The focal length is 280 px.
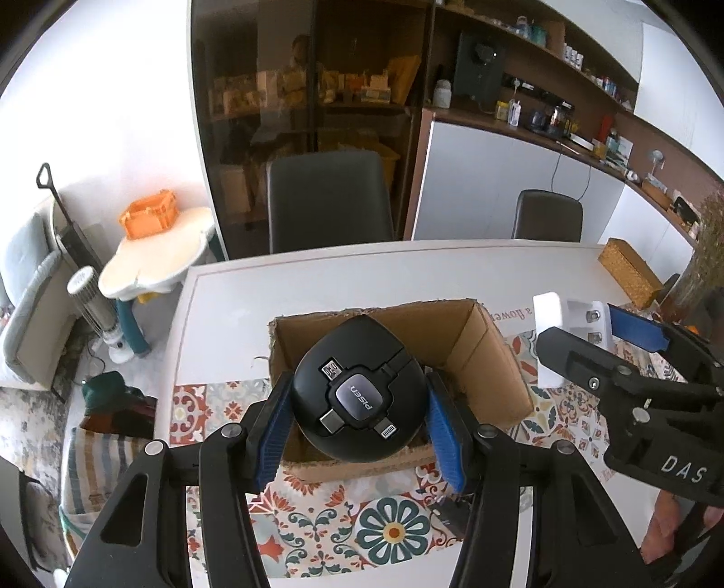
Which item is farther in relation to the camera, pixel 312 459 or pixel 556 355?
pixel 312 459

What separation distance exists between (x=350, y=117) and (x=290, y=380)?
1.14 meters

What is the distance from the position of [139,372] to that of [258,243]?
37.31 inches

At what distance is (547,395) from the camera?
0.38m

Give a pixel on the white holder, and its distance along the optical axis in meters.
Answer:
(549, 316), 0.112 meters

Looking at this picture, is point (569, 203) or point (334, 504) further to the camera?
point (569, 203)

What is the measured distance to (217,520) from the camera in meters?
0.04

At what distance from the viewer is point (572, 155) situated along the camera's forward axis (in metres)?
0.93

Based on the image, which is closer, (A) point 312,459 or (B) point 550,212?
(A) point 312,459

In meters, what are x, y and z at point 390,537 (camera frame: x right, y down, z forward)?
(0.038, 0.278, 0.249)

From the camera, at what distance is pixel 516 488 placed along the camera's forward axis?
51 mm

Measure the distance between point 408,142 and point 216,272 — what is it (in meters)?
0.93

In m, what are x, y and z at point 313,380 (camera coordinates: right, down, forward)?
(-0.017, 0.028, 0.102)

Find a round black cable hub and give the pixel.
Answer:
(359, 391)

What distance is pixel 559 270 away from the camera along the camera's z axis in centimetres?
62.6

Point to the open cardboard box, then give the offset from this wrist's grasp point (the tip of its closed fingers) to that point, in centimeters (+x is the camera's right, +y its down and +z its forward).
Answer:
(479, 357), offset (14.7, 2.6, 18.4)

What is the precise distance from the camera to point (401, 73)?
2.630 ft

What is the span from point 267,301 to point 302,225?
0.41 m

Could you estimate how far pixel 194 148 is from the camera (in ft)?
3.42

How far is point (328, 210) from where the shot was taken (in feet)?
2.72
